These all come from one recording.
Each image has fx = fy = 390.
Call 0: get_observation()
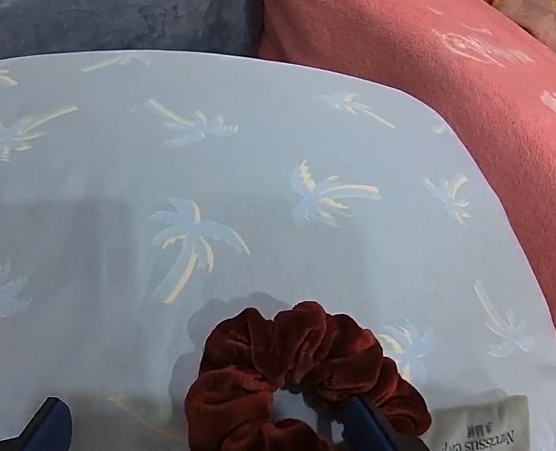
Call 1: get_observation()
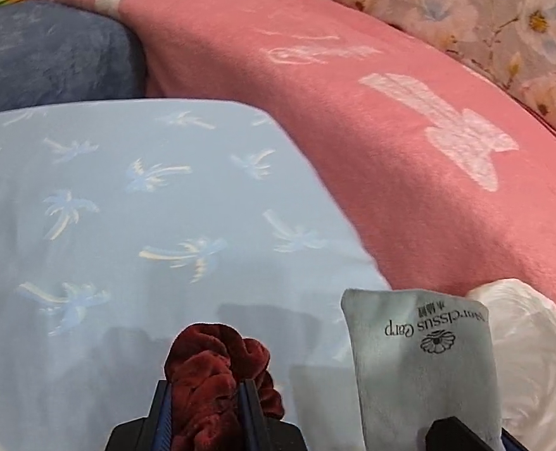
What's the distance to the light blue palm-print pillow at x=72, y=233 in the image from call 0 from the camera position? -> 14.5 centimeters.
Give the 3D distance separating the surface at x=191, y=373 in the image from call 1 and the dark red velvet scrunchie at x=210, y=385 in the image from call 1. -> 0.8 centimeters.
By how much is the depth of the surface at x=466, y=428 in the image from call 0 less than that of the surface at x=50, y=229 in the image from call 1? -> 10.1 centimeters.
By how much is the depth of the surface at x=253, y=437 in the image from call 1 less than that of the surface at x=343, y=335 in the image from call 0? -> 3.7 centimeters.
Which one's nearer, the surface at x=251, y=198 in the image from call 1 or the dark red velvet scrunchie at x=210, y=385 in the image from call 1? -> The dark red velvet scrunchie at x=210, y=385 in the image from call 1.
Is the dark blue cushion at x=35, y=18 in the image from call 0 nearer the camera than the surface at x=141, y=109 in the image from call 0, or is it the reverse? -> The surface at x=141, y=109 in the image from call 0.
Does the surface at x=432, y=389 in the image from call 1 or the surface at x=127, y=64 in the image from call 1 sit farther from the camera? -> The surface at x=127, y=64 in the image from call 1.
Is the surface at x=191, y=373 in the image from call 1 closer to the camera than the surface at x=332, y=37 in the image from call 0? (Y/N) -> Y.
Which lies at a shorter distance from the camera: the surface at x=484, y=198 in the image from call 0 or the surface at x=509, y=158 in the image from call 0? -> The surface at x=484, y=198 in the image from call 0.
